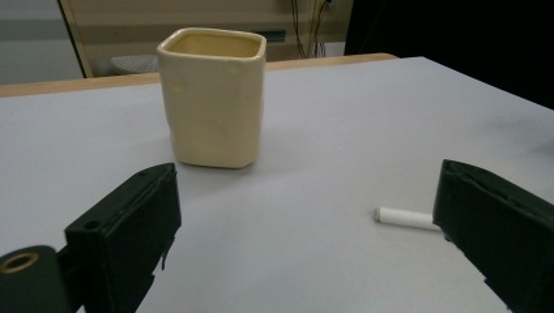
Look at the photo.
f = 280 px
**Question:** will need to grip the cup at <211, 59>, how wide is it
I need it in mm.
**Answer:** 78 mm

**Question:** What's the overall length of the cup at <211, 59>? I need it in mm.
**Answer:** 128 mm

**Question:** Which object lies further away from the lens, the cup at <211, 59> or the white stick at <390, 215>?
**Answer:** the white stick

